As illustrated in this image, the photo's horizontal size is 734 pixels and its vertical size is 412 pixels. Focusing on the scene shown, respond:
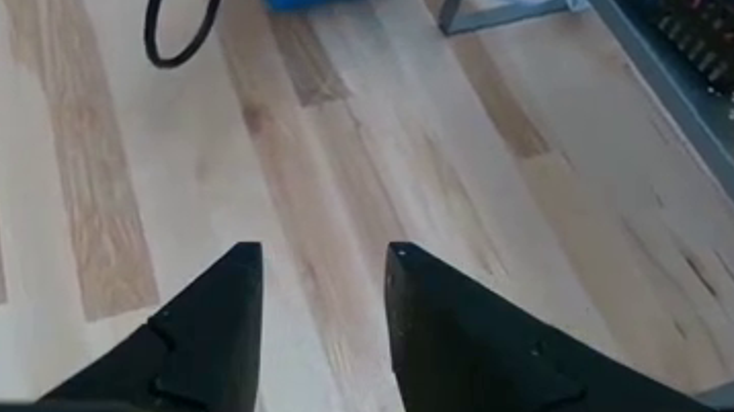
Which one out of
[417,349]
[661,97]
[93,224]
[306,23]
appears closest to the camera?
[417,349]

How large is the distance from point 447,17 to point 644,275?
0.23m

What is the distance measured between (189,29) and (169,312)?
46.5cm

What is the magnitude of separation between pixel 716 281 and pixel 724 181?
0.17 meters

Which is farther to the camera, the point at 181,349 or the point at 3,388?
the point at 3,388

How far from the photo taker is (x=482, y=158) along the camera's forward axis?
0.49 metres

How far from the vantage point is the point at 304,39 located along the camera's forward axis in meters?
0.51

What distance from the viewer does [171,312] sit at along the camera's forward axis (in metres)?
0.07

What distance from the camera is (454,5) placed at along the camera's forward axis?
0.52 metres

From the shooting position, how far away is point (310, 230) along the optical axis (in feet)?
1.45

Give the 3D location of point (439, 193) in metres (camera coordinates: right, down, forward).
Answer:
(0.048, -0.009, 0.473)

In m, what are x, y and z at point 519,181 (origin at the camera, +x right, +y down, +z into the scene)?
(0.105, -0.018, 0.489)

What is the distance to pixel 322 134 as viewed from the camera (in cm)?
47.8

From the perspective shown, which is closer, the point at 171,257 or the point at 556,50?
the point at 171,257

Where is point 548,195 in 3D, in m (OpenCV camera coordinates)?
(0.124, -0.008, 0.488)

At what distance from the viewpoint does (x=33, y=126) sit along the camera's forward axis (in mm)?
438

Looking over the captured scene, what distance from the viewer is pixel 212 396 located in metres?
0.06

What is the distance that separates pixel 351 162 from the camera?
1.548ft

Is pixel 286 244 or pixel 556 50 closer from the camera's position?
pixel 286 244

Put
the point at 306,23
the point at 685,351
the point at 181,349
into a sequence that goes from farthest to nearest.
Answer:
1. the point at 306,23
2. the point at 685,351
3. the point at 181,349

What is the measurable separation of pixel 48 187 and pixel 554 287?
1.117 ft

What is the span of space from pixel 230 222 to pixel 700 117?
0.27 metres
